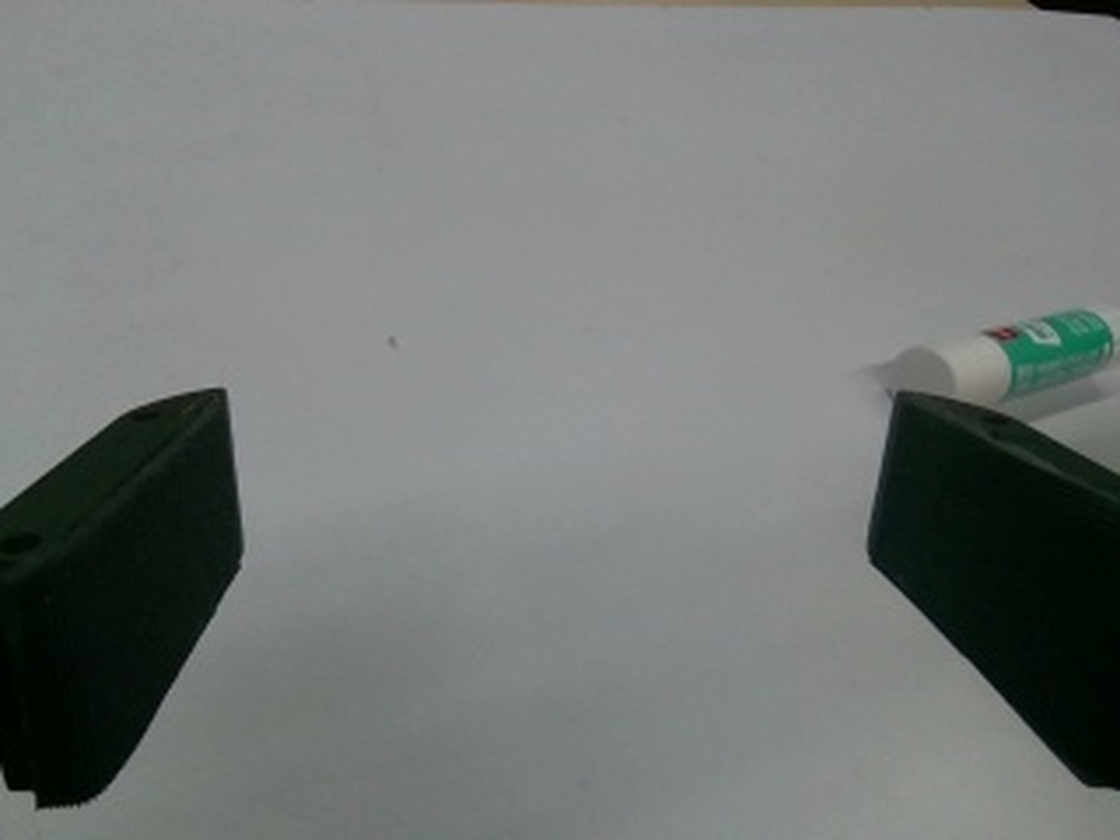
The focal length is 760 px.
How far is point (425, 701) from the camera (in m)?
0.171
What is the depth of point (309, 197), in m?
0.271
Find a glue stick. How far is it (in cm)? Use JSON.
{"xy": [1016, 358], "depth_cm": 24.8}
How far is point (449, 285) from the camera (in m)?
0.256
